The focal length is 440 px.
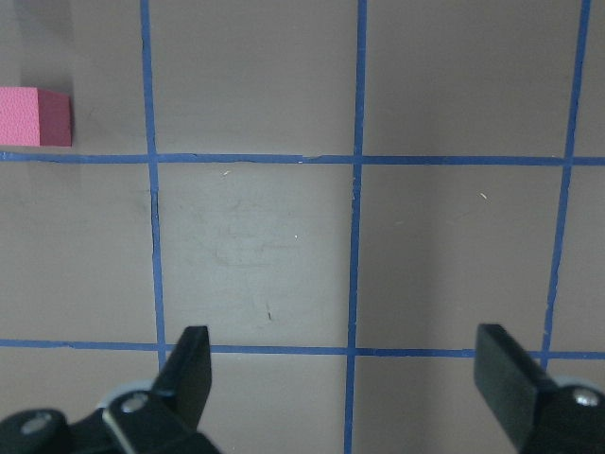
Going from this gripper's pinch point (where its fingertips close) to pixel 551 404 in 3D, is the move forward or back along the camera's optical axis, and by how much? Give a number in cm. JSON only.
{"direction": "back", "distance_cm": 5.8}

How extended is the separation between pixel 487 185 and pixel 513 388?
17.01 inches

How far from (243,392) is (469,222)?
0.352 metres

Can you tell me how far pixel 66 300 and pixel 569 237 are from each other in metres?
0.616

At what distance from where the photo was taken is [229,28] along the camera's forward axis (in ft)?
1.603

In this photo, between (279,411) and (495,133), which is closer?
(495,133)

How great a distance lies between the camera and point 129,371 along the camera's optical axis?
567 mm

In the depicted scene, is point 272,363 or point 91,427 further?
point 272,363

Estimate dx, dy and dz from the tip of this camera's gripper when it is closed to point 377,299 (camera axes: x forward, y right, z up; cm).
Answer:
(38.0, 7.1, -5.2)

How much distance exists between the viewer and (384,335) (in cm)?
54.7

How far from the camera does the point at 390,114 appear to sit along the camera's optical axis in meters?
0.500

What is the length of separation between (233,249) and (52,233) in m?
0.222

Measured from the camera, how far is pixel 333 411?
1.863 ft

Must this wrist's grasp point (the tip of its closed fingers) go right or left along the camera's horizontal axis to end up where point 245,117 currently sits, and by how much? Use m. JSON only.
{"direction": "left", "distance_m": 0.086}

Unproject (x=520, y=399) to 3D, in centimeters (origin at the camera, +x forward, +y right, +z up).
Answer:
(11.3, 5.4, -4.4)

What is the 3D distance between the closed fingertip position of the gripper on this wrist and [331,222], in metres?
0.368

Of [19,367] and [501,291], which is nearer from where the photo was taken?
[501,291]

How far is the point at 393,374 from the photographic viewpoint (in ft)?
1.825

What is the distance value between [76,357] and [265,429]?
0.854 feet

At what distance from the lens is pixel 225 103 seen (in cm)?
50.3

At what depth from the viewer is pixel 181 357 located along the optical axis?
0.121 m

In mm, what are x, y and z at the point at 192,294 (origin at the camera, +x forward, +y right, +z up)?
(546, -145, -85)

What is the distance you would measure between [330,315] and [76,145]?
364 millimetres

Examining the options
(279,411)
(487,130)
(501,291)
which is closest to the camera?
(487,130)

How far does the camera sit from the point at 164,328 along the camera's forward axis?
1.821 ft

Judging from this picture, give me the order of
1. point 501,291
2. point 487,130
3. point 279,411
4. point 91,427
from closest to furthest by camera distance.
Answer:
point 91,427
point 487,130
point 501,291
point 279,411

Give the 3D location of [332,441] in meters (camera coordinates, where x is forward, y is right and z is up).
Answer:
(0.575, 0.029, -0.281)
